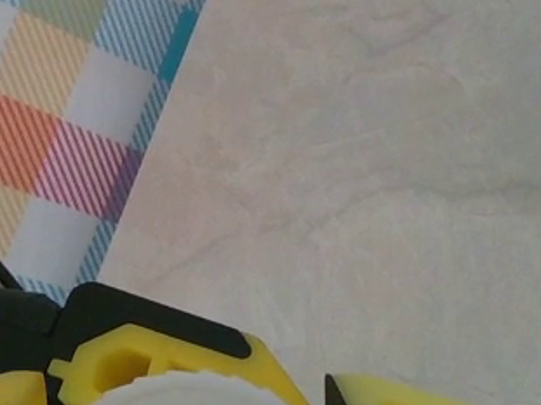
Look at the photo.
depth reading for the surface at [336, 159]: 48.3 centimeters
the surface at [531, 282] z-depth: 35.6 centimeters
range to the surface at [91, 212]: 75.4 centimeters
